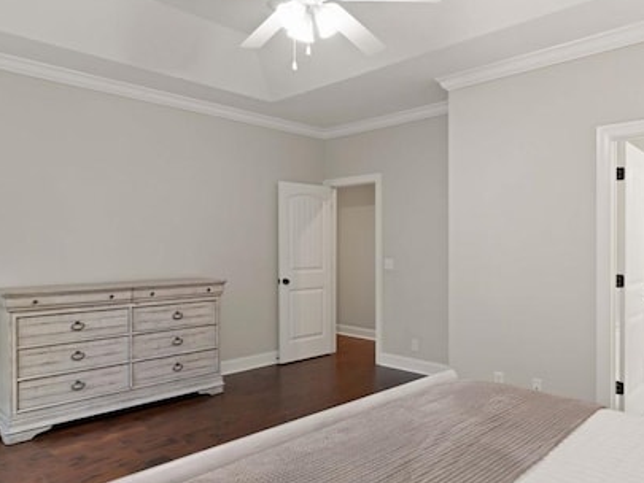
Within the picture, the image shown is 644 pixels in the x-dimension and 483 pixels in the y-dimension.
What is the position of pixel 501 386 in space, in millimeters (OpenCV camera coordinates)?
(855, 692, 2261)

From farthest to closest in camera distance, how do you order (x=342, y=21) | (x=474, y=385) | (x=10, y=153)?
(x=10, y=153) → (x=342, y=21) → (x=474, y=385)

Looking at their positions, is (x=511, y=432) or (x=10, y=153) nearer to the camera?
(x=511, y=432)

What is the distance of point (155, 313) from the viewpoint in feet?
13.7

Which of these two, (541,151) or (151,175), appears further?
(151,175)

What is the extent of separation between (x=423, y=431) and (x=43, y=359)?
117 inches

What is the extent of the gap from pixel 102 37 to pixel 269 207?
7.43ft

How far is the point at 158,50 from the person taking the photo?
4.18m

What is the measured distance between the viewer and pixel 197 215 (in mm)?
5047

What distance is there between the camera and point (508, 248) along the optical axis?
3.67 m

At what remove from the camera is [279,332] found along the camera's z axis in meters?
5.58

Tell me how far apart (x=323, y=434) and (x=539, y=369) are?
92.5 inches

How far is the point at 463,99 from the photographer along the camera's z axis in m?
3.99

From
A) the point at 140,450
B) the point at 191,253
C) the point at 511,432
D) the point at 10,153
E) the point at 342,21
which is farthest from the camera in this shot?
the point at 191,253

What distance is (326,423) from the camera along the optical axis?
194cm

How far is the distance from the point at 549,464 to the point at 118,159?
4.17 meters

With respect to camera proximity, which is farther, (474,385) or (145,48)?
(145,48)

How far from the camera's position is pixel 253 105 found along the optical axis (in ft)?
16.8

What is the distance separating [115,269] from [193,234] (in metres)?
0.80

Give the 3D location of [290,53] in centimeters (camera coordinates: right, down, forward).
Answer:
(-26, -162, 443)

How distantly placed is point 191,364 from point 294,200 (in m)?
2.21

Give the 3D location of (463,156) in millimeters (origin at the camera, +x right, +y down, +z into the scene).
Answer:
(1155, -687, 3976)

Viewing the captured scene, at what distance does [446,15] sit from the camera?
3.32 meters
